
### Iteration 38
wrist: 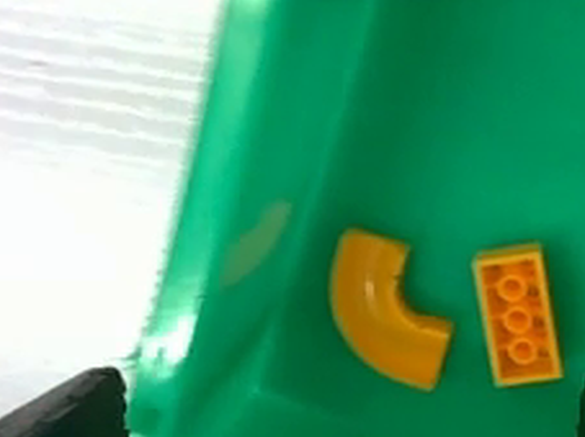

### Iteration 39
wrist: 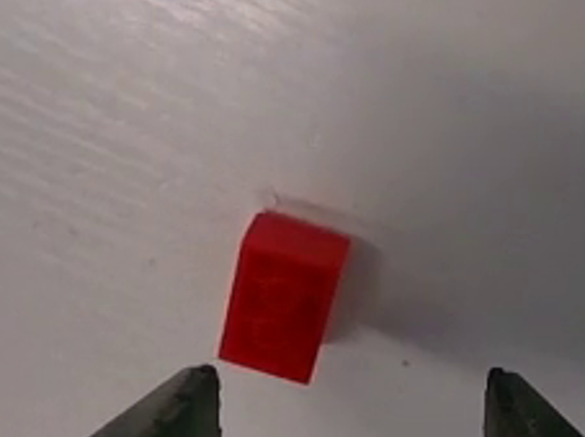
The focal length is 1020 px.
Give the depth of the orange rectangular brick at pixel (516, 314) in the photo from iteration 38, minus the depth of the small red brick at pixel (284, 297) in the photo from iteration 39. 8.8 centimeters
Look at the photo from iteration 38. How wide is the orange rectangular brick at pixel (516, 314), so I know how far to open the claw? ~1.7 centimeters
